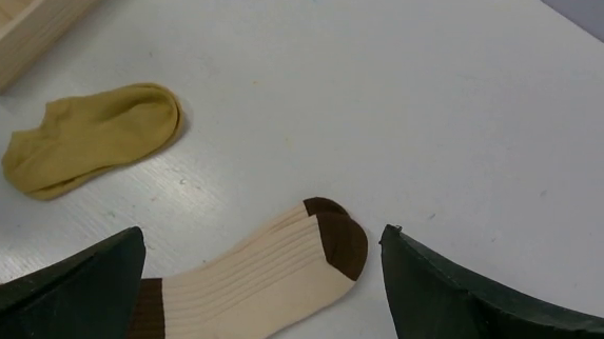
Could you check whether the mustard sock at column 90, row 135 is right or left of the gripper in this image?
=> Left
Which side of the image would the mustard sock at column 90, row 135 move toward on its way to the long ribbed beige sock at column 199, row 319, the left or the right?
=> Right
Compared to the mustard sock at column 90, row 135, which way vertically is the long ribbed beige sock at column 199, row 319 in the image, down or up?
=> Down
